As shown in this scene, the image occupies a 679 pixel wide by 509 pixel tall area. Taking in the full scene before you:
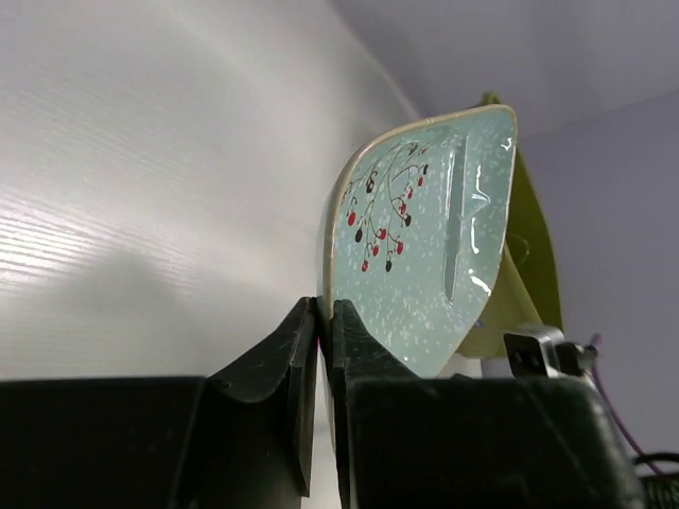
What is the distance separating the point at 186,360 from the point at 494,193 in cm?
22.5

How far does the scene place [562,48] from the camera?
66.5 centimetres

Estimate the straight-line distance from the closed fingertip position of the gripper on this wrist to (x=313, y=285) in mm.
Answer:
266

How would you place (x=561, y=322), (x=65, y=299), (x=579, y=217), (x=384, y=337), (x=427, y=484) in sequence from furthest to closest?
(x=579, y=217)
(x=561, y=322)
(x=65, y=299)
(x=384, y=337)
(x=427, y=484)

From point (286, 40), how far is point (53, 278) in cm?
35.8

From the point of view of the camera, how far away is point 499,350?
60.5 centimetres

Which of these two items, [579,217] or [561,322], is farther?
[579,217]

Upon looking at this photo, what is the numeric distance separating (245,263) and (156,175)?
0.10 metres

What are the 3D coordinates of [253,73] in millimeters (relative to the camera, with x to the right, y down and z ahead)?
(-86, -180, 398)

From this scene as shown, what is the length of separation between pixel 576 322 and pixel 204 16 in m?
0.75

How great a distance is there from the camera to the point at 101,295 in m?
0.24

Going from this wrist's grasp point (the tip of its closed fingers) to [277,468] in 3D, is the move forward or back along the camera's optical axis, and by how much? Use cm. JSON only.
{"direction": "back", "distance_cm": 8.6}

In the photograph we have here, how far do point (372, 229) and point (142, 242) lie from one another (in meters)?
0.18

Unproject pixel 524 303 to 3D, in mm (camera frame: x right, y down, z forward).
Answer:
(212, 50, 482)

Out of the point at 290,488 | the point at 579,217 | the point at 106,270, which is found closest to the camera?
the point at 290,488

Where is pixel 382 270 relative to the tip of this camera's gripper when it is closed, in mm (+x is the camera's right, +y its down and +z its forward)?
(23, -12, 32)

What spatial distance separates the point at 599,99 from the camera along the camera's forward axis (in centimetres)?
76.9

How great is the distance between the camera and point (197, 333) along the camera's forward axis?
29.3cm

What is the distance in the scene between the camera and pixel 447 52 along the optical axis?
672mm

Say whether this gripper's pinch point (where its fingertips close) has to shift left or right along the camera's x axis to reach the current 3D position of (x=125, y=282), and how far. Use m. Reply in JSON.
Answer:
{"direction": "left", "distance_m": 0.129}

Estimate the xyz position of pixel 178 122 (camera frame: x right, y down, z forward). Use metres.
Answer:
(-0.124, -0.105, 0.313)

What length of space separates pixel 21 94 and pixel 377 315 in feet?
0.75

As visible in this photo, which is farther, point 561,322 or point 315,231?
point 561,322

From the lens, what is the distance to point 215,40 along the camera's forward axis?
363 millimetres

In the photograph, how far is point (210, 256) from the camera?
31.5 cm

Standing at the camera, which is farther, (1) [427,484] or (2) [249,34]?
(2) [249,34]

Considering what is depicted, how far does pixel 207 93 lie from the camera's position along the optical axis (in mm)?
342
